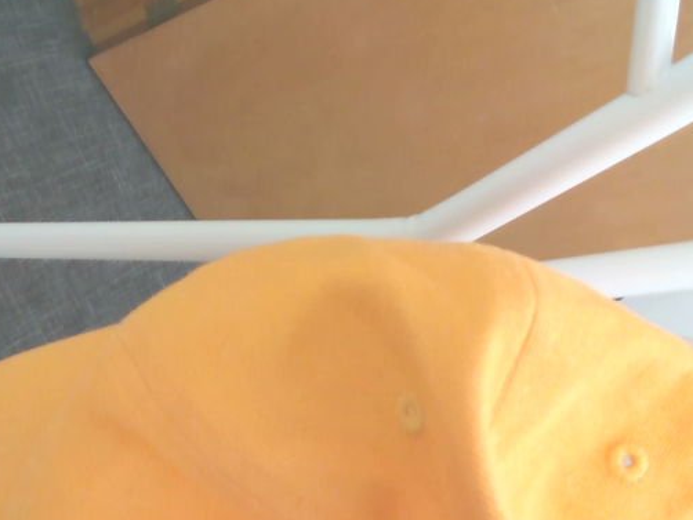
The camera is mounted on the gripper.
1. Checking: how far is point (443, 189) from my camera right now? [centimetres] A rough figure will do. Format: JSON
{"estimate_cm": 172}
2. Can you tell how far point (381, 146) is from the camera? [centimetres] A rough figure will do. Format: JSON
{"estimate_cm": 170}
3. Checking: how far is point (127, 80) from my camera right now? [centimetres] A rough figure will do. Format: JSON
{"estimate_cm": 181}
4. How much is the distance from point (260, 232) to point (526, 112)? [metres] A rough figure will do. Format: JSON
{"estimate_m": 1.31}
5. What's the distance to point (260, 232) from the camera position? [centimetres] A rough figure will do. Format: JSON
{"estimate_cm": 35}
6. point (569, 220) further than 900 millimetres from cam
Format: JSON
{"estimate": true}
